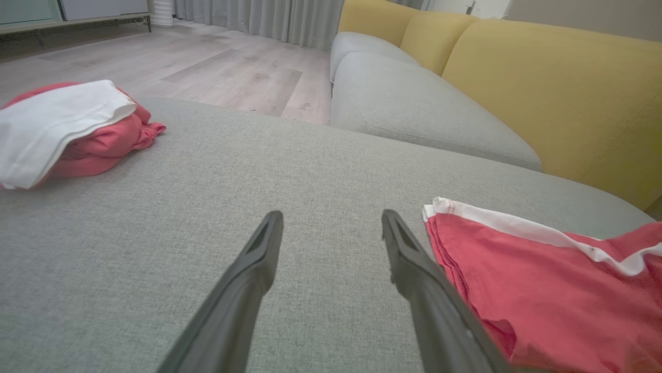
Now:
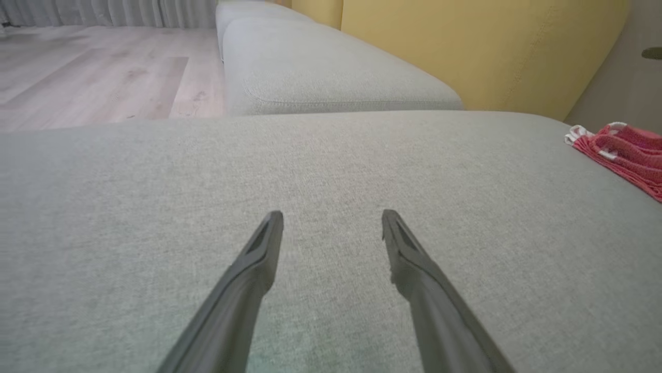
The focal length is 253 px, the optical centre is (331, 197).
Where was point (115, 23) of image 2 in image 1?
[250, 31]
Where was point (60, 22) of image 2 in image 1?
[211, 22]
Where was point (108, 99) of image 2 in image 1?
[238, 92]
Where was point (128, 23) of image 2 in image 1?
[260, 33]
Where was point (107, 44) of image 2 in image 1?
[242, 48]
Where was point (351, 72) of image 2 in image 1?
[445, 118]
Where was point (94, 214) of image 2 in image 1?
[296, 165]
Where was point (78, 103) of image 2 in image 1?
[217, 90]
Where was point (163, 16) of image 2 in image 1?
[289, 33]
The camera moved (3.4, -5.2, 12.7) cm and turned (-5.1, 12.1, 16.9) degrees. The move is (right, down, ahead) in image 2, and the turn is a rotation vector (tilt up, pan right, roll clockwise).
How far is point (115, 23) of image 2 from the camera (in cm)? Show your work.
Same point in image 1: (250, 31)
Lens distortion: too large to triangulate
Depth ≈ 254.9 cm
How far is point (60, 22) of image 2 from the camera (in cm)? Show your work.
Same point in image 1: (211, 22)
Lens distortion: too large to triangulate
Depth ≈ 238.0 cm
